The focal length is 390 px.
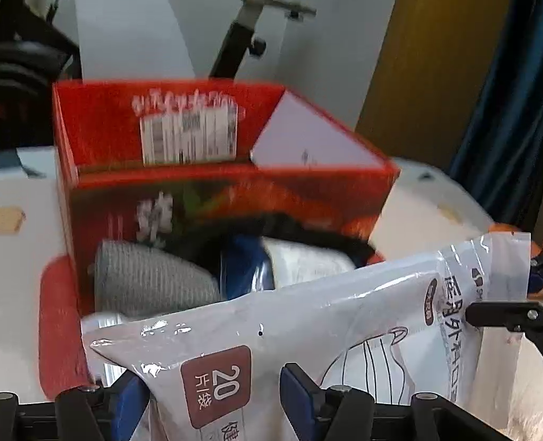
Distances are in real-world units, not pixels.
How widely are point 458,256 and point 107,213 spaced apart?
9.06 inches

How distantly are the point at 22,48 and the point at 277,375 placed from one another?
0.964m

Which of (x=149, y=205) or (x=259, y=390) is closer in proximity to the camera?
(x=259, y=390)

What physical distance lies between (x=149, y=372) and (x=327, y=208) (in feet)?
0.860

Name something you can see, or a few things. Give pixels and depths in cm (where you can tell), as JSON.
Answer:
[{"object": "mask pack", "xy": [274, 337], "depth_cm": 13.9}, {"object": "red box", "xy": [221, 168]}]

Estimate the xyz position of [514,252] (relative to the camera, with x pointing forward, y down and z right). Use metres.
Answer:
(0.238, 0.016, 0.172)

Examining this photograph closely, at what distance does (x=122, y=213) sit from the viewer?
0.253 metres

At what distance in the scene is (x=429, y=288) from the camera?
19.3cm

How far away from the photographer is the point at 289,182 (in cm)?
31.3

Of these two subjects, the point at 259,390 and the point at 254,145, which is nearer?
the point at 259,390

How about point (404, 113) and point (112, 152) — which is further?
point (404, 113)

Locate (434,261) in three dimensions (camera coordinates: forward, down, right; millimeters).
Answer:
(198, 19, 88)

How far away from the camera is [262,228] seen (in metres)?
0.314

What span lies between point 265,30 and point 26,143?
0.849m

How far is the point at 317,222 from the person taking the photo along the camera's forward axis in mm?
358

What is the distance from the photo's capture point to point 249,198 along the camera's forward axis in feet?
0.989

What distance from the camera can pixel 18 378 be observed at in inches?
8.76

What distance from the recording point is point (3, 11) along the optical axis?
0.674 meters
